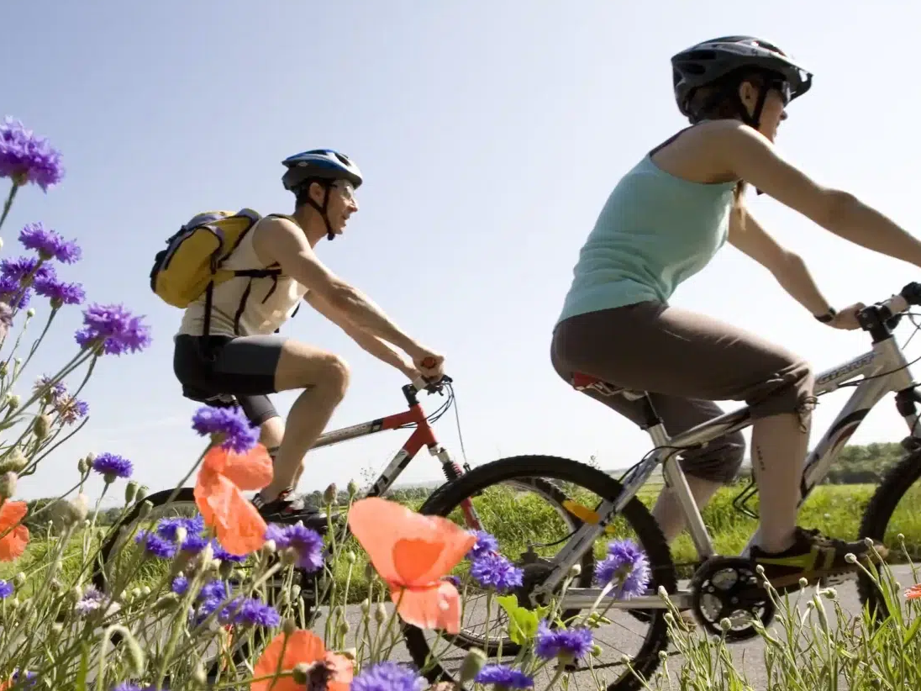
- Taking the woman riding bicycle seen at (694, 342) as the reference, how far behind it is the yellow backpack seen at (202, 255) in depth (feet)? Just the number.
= 1.9
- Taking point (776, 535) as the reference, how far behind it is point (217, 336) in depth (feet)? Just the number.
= 1.9
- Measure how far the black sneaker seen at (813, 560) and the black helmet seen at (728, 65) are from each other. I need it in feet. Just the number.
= 3.5
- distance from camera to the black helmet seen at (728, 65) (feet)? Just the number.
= 7.6
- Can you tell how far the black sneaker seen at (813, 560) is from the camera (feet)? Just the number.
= 7.2
